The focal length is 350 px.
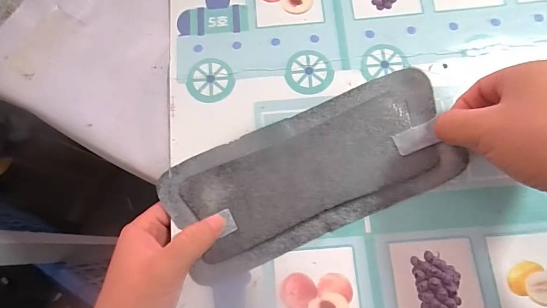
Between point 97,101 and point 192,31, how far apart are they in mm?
102

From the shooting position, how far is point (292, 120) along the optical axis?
0.29m

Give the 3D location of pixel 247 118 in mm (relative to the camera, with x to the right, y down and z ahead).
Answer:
(-21, -30, 293)

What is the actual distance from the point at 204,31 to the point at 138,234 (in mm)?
183

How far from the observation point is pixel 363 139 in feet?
0.93

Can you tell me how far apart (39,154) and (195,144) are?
948 mm

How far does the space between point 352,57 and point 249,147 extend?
4.67 inches

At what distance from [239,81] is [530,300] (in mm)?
273

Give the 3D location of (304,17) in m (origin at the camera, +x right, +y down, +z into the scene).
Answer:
(0.028, -0.123, 0.316)

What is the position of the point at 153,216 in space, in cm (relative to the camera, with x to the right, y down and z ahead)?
(-9.3, 4.8, 27.1)

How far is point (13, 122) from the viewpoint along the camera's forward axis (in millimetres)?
633

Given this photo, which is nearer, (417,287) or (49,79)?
(417,287)

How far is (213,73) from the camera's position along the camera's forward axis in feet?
0.99

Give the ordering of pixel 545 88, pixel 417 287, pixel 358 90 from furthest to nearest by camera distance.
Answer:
pixel 358 90 → pixel 417 287 → pixel 545 88

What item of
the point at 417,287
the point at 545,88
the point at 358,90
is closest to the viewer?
the point at 545,88

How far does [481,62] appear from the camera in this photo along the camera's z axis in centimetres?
30.1

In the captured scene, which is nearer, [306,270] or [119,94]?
[306,270]

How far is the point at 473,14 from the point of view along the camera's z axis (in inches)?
12.29

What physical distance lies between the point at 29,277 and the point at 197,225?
38.47 inches

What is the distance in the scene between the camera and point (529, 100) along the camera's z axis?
0.20 m

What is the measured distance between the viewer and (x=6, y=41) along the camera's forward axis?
0.32 metres

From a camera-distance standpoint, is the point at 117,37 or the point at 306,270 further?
the point at 117,37

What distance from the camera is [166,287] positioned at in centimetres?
23.6
